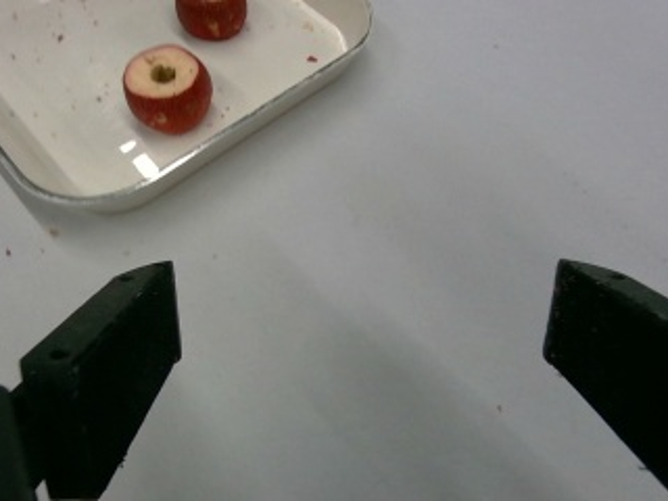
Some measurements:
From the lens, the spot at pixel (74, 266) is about 14.7 cm away.
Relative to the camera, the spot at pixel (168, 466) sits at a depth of 12.4 cm.
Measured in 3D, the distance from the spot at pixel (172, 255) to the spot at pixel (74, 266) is 3.2 cm.
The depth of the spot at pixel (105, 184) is 15.8 cm.
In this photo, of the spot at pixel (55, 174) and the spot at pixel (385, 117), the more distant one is the spot at pixel (385, 117).
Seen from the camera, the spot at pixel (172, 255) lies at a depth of 15.2 cm.
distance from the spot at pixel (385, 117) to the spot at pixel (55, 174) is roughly 12.6 cm
